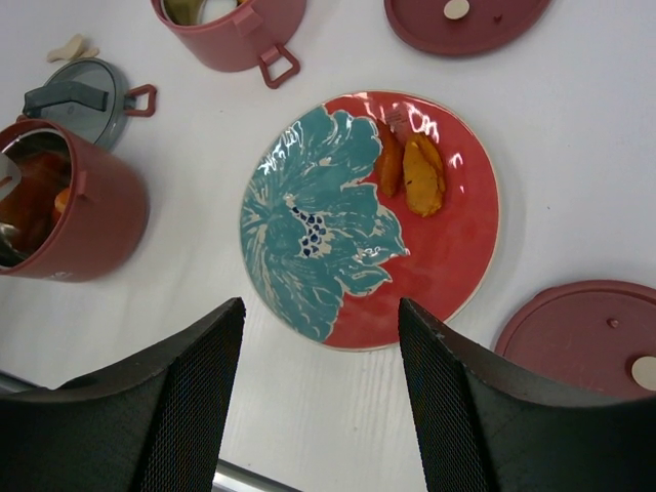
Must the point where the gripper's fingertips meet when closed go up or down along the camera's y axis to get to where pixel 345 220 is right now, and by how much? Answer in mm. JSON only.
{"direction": "up", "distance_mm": 44}

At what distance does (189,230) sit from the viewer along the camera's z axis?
15.81 inches

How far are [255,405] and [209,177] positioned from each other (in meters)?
0.223

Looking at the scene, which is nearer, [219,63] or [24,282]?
[219,63]

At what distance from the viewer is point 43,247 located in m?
0.326

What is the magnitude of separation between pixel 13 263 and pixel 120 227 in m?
0.103

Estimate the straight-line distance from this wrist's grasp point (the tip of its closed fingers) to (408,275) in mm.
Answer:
177

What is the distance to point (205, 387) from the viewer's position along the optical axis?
101mm

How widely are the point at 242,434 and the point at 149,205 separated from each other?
0.250 metres

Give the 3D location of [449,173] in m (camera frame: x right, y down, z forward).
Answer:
(0.095, -0.059, 0.313)

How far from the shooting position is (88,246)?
0.357 metres

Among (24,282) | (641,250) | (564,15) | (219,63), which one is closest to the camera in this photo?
(641,250)

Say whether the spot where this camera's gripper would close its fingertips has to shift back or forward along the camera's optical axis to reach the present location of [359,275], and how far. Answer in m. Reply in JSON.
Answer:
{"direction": "forward", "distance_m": 0.178}

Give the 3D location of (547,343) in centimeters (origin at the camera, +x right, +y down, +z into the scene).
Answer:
(15.4, 6.6, 27.9)

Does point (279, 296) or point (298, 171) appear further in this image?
point (298, 171)

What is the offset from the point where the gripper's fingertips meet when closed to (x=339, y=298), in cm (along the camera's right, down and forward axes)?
(1.3, 2.0, 17.6)

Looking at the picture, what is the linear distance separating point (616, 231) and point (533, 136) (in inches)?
3.66

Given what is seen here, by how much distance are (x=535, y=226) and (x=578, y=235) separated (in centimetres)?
2.9

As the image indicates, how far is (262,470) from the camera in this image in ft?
1.079

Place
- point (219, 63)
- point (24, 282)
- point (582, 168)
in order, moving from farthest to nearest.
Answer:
point (24, 282) → point (219, 63) → point (582, 168)

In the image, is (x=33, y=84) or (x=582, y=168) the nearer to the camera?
(x=582, y=168)

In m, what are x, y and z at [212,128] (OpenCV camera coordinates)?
(-0.120, -0.126, 0.418)

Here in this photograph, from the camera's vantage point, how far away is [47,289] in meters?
0.447

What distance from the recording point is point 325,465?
31.5 cm

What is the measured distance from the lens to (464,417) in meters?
0.078

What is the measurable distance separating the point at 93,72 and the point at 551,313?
21.40 inches

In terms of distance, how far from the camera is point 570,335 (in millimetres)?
275
